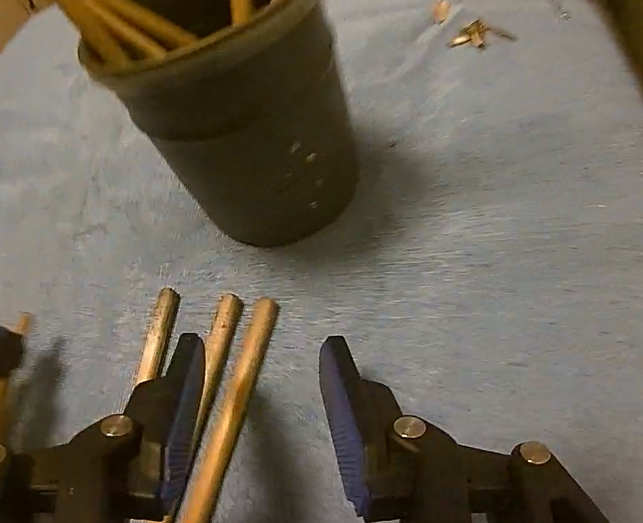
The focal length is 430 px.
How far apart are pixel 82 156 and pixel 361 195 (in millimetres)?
177

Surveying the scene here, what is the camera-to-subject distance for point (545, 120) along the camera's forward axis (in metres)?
0.18

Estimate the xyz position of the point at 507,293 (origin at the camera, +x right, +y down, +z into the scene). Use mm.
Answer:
(69, 12, 147)

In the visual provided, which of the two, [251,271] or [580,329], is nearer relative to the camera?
[580,329]

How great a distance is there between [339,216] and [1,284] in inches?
7.79

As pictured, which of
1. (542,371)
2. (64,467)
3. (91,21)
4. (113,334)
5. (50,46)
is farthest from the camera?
(50,46)

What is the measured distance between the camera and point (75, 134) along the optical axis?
0.801ft

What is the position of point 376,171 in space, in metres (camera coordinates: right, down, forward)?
(0.024, -0.038, 0.181)

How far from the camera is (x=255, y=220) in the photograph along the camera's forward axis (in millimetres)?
157

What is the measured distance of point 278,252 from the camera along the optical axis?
0.17m

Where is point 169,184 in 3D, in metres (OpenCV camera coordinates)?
(-0.076, -0.038, 0.202)

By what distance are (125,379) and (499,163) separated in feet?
0.60

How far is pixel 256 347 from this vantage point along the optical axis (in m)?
0.15

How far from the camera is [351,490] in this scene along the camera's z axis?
0.08m

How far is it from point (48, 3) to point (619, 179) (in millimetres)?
1552

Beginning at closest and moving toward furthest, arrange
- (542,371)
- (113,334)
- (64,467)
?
(64,467)
(542,371)
(113,334)

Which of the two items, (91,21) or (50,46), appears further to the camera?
(50,46)

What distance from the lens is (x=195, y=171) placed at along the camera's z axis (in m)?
0.13

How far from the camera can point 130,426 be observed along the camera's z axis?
0.248 feet

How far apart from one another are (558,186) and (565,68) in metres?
0.08

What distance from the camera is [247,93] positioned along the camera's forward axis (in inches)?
4.16

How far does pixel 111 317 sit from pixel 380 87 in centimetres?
17.2

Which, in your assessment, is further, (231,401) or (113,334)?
(113,334)
